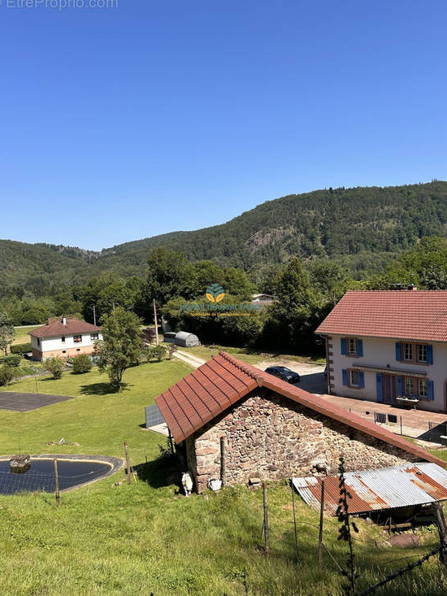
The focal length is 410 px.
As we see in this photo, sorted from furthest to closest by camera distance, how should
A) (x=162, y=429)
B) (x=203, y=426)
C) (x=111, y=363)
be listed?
(x=111, y=363)
(x=162, y=429)
(x=203, y=426)

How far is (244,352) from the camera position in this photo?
48966 millimetres

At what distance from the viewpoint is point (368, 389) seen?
25786 millimetres

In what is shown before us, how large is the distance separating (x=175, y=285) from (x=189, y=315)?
18593mm

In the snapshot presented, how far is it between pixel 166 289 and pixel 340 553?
71703mm

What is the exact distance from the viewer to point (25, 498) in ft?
39.1

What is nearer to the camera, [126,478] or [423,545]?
[423,545]

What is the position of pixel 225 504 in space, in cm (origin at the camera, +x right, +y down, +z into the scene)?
(5, 502, 1005)

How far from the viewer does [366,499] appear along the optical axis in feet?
31.7

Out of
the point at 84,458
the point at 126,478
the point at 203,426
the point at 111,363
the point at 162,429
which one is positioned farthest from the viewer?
the point at 111,363

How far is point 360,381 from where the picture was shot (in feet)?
86.0

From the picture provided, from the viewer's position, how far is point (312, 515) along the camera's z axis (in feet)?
31.7

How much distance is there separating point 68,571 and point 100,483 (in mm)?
7285

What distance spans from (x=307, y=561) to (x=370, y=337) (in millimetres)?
19227

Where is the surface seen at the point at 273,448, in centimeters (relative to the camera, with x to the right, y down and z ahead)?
(136, 409, 1125)

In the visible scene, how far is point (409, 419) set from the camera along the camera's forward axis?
21.8 meters

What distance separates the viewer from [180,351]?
54431 millimetres

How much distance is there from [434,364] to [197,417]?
54.9 ft

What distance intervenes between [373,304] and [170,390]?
1690 centimetres

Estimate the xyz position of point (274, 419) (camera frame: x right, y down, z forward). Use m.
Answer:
(1.38, 3.32, 11.26)

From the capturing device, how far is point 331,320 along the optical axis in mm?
27928

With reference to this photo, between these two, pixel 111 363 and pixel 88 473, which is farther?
pixel 111 363

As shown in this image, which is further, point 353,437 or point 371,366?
point 371,366
